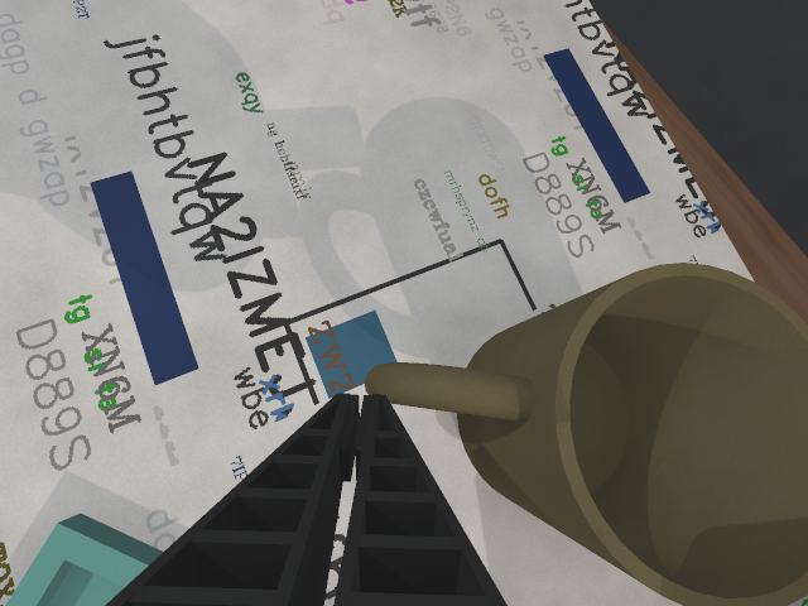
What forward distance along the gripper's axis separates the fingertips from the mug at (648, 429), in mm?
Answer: 39 mm
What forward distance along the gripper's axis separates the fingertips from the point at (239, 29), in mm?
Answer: 135 mm
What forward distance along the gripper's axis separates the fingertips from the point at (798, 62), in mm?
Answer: 273 mm
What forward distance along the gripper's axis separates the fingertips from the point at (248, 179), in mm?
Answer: 92 mm
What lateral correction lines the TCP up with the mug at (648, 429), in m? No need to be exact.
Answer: 0.10 m to the right
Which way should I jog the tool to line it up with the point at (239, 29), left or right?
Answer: left
